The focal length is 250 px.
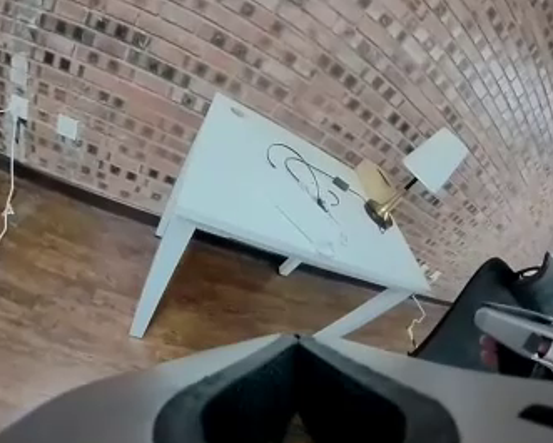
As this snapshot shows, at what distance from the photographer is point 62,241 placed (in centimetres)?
90.5

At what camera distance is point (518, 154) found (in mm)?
1110

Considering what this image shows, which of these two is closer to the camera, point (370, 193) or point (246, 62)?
point (246, 62)

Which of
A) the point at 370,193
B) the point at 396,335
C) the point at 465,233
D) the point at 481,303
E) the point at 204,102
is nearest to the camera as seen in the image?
the point at 481,303

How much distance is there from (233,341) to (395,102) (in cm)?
123.6

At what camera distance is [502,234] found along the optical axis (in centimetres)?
169.2

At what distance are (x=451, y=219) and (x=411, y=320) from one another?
42.20 inches

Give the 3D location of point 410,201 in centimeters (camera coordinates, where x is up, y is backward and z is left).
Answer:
(11.1, -129.6, -74.6)

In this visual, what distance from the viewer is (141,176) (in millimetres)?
1024

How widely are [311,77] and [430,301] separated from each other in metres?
2.63

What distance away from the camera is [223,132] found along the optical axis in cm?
64.0

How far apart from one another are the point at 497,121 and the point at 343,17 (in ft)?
3.12

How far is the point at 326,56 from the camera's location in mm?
759

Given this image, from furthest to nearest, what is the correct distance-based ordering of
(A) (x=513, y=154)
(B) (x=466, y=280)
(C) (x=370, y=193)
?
(B) (x=466, y=280) → (A) (x=513, y=154) → (C) (x=370, y=193)

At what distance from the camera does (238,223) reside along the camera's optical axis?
451 mm

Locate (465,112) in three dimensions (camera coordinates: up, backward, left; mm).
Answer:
(498, -924, -861)

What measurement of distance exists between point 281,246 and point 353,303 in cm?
141.5

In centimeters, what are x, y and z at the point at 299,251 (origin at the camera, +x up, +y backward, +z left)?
(-6.2, -51.7, -4.8)

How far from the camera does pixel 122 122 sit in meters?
0.85

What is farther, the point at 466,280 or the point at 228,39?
the point at 466,280

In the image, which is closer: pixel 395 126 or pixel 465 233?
pixel 395 126

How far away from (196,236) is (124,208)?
38.9cm

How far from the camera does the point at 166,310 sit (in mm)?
999
